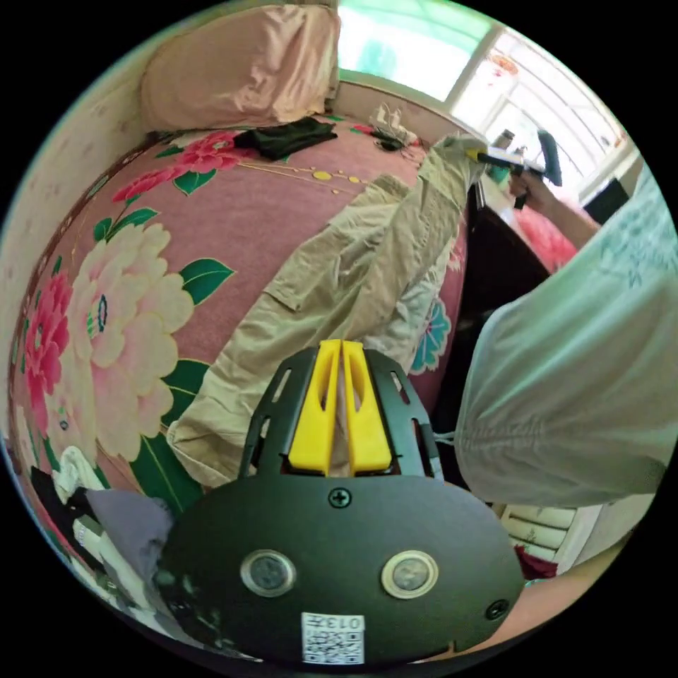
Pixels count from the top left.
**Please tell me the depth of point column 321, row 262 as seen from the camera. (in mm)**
Around 367 mm

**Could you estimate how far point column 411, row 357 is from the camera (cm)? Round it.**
Around 35 cm

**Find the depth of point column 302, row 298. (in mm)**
Around 342 mm

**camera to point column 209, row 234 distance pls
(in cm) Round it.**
Around 35 cm

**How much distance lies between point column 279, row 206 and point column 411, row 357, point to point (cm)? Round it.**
Around 46 cm

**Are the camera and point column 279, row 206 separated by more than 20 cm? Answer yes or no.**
Yes

